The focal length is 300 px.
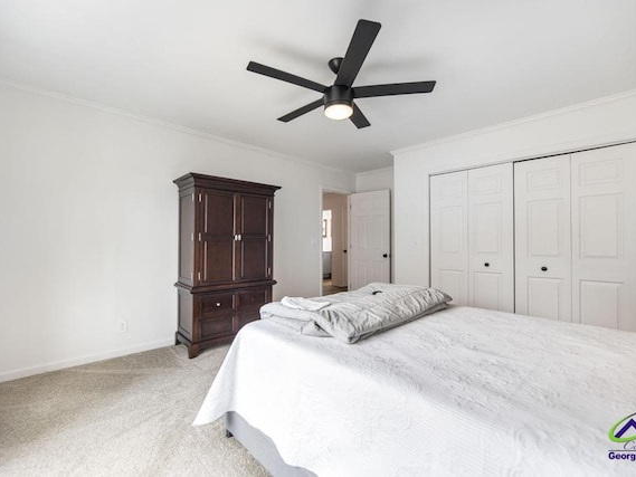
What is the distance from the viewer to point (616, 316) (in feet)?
8.81

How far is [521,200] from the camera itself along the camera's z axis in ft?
10.5

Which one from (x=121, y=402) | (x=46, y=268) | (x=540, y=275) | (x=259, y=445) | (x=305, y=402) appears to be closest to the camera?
(x=305, y=402)

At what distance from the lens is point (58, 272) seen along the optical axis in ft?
8.64

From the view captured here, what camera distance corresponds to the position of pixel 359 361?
1.19 metres

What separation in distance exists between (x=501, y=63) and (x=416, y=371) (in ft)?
7.43

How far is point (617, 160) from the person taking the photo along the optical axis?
2.69 meters

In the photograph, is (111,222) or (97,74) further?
(111,222)

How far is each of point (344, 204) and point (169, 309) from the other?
448cm

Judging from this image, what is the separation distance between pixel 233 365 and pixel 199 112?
2462 millimetres

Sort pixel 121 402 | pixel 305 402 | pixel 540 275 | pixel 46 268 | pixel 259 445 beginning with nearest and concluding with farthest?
pixel 305 402
pixel 259 445
pixel 121 402
pixel 46 268
pixel 540 275

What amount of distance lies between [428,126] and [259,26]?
220cm

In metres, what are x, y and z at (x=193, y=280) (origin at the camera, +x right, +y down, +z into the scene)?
(-1.21, 0.42, 2.93)

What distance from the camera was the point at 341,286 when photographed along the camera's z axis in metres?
6.96

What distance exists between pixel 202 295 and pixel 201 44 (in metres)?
2.13

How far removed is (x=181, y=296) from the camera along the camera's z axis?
3218 mm

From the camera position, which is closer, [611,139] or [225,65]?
[225,65]

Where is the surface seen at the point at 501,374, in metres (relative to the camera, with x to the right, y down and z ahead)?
(0.67, 0.50, 1.09)

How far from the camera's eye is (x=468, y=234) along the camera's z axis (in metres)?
3.55

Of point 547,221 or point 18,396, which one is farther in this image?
point 547,221

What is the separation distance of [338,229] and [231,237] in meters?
4.07

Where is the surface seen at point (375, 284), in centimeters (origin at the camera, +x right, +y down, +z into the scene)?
(44, 35, 227)

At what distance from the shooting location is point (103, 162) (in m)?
2.87
